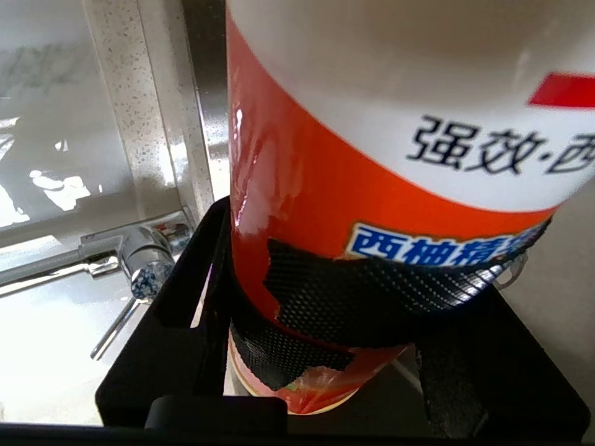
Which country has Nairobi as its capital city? Nairobi is the capital city of Kenya.
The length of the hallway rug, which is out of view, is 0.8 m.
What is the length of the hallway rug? The hallway rug is 0.8 m long.
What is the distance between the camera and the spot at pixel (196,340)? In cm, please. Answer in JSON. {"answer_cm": 8.3}
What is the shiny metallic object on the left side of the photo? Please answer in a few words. A chrome faucet
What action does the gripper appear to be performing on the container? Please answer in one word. Grasping
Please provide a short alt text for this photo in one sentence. A black gripper holds an orange and white container with Chinese lettering near a metal faucet.
